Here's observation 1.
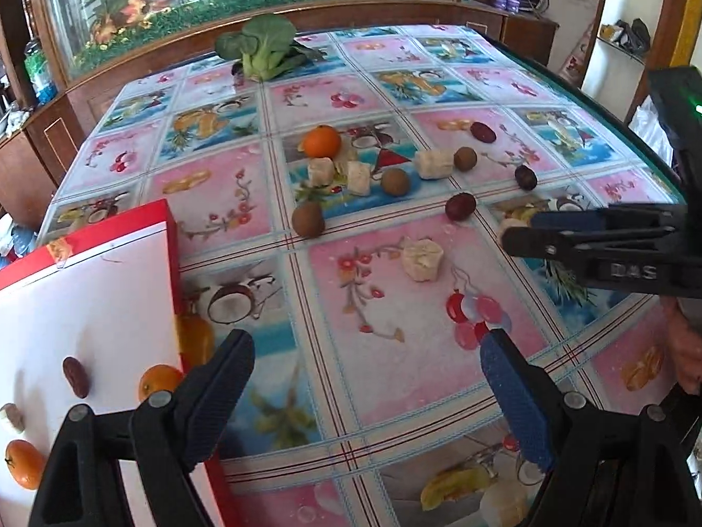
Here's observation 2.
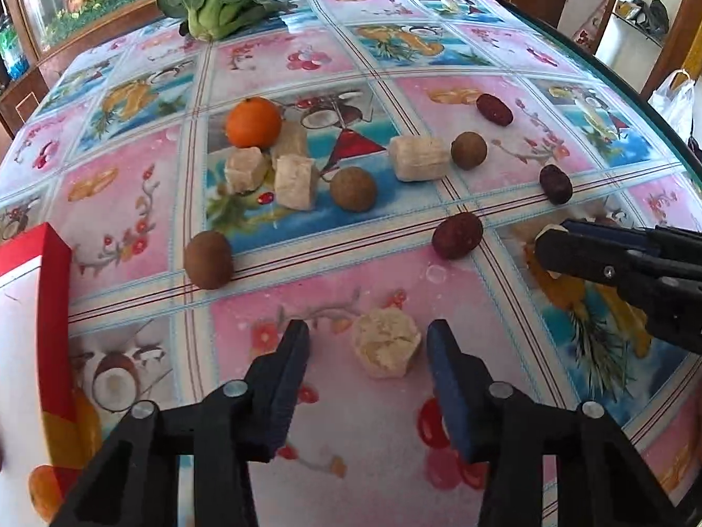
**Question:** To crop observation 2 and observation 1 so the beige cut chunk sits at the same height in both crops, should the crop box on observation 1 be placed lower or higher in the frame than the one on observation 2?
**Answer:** Higher.

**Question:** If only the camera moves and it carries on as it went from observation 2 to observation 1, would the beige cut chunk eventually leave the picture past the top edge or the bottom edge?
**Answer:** The top edge.

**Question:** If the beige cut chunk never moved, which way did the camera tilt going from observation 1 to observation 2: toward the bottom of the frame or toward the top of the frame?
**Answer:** Toward the top of the frame.

